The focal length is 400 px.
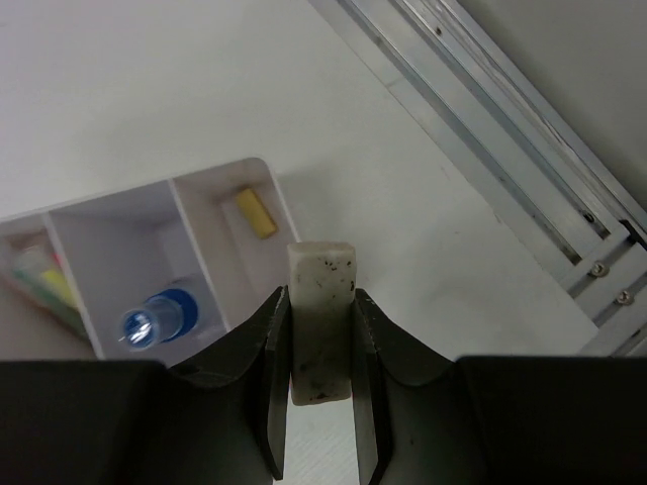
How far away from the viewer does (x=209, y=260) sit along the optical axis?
20.0 cm

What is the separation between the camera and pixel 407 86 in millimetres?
305

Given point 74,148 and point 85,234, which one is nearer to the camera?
point 85,234

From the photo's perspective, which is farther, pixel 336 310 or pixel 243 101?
pixel 243 101

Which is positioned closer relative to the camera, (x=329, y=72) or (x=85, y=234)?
(x=85, y=234)

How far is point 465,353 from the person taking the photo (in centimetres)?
28.3

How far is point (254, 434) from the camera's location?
7.2 cm

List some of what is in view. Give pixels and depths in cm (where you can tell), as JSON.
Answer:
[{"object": "blue-capped tube", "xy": [157, 318], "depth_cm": 15.6}, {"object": "table", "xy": [152, 91], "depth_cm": 28.5}, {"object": "ribbed aluminium rail", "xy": [485, 110], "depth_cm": 30.7}, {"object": "white box", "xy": [286, 217]}, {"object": "beige block", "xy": [322, 269], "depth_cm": 12.3}]

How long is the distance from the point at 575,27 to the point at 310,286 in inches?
11.87

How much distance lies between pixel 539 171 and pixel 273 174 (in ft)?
0.709

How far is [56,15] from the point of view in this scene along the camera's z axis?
0.286m

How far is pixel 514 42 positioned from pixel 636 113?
0.351 feet

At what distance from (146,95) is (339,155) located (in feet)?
0.479

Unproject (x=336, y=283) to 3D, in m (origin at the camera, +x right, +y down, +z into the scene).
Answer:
(0.005, 0.013, 0.124)

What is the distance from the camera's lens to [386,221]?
28.4cm

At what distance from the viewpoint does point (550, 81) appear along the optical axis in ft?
1.067

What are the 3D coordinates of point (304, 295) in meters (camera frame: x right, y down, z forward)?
(-0.005, 0.017, 0.123)

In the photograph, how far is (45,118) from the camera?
0.935ft
